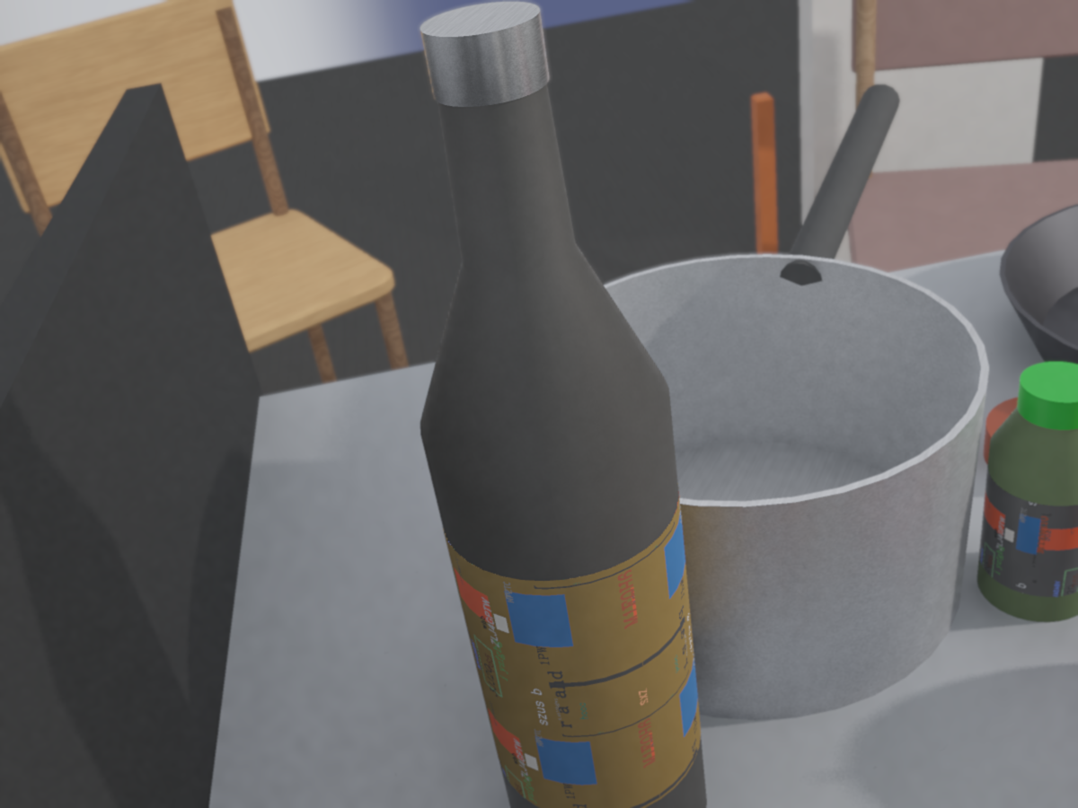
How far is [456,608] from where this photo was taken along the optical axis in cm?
54.1

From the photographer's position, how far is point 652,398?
32.0 centimetres

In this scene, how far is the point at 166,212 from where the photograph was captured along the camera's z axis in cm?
58.9

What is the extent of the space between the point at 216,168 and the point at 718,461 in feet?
11.129

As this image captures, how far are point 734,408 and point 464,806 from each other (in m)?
0.262

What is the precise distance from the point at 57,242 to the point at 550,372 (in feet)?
0.827

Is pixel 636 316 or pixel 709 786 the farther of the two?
pixel 636 316

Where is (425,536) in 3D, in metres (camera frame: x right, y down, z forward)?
(-0.060, 0.070, 0.591)

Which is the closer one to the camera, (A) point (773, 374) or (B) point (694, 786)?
(B) point (694, 786)

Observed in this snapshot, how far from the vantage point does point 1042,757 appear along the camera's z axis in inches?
16.77

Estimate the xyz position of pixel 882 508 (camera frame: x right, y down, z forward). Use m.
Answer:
(0.124, 0.038, 0.405)

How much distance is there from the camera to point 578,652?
0.340 meters

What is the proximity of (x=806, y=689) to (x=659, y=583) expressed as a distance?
141 millimetres

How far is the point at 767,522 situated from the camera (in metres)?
0.399

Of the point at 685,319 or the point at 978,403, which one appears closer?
the point at 978,403

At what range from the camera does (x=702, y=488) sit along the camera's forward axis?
1.921 feet

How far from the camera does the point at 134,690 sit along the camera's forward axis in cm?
40.3
